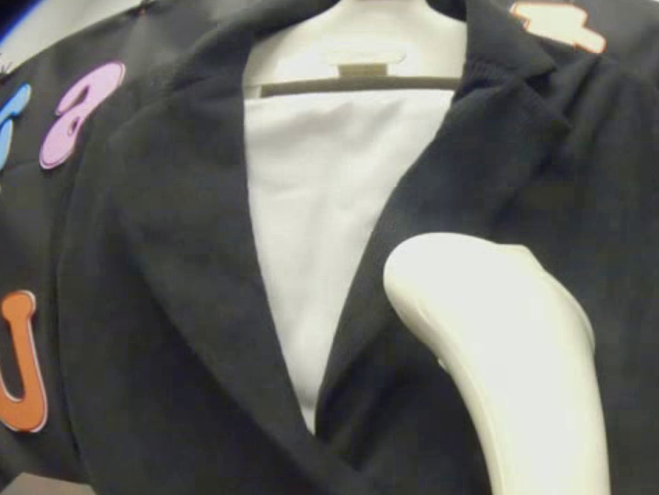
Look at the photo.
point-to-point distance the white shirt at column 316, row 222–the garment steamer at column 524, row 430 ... 6.2 inches
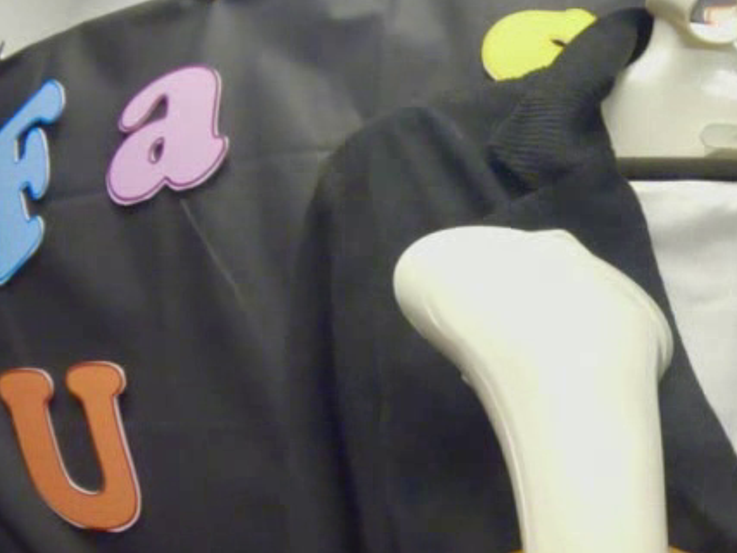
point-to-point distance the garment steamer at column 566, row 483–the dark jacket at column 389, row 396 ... 4.5 inches
